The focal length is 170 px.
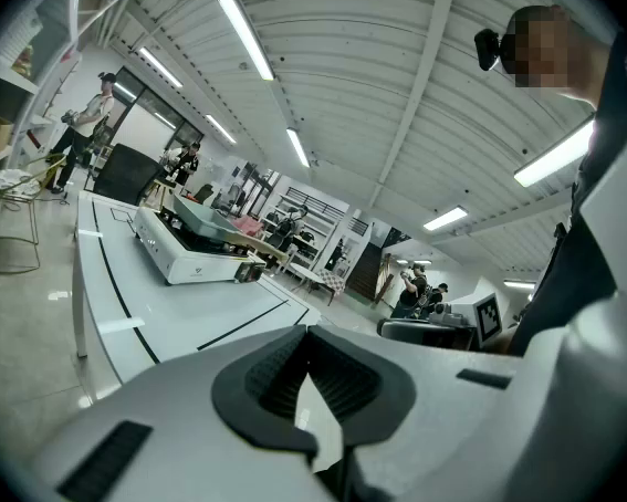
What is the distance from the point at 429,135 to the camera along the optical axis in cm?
155.7

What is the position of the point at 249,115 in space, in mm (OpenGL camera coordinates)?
(-1449, 3091, -2986)

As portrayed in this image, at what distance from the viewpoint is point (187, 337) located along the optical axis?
20.5 cm

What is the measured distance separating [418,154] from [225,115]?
4.28m

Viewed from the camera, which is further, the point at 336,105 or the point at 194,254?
the point at 336,105

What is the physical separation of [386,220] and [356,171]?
153.5 centimetres

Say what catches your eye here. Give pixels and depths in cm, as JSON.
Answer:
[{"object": "stove", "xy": [181, 259], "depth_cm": 26.5}]

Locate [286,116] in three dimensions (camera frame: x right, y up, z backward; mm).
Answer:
(-454, 2363, -2407)

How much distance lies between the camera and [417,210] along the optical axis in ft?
10.86

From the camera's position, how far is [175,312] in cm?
23.0

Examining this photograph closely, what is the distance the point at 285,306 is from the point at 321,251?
3.63m

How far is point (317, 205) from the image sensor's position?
4.64 m

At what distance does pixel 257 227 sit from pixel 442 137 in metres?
3.99

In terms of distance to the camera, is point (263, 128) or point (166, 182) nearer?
point (166, 182)

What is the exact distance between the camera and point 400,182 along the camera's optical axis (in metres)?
2.86

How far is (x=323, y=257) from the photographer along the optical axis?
415.8 centimetres

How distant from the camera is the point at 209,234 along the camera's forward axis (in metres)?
0.35

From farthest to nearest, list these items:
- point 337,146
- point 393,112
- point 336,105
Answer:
point 337,146 > point 336,105 > point 393,112
